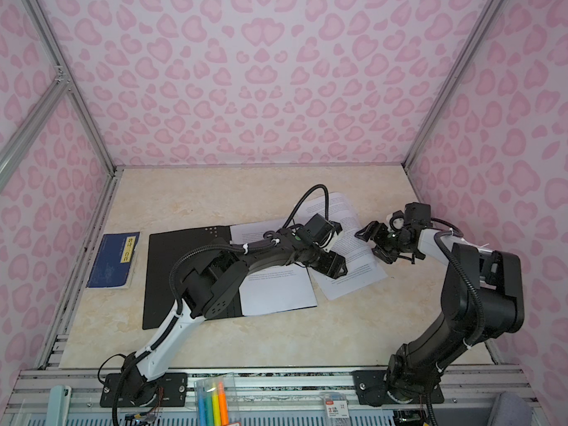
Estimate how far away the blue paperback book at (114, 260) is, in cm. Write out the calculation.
Edge pixels: (105, 287), (123, 233)
True span ≈ 17.6 cm
Apparent span = sqrt((123 - 105)^2 + (287 - 233)^2) = 57 px
Focal length ≈ 310 px
Depth = focal length * true span / apparent span = 310 * 17.6 / 57 = 95.7 cm
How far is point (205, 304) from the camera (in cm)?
56.4
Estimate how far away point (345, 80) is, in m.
0.999
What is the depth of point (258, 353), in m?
0.806
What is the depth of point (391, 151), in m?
1.223
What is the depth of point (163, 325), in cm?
61.9
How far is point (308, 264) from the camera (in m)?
0.841
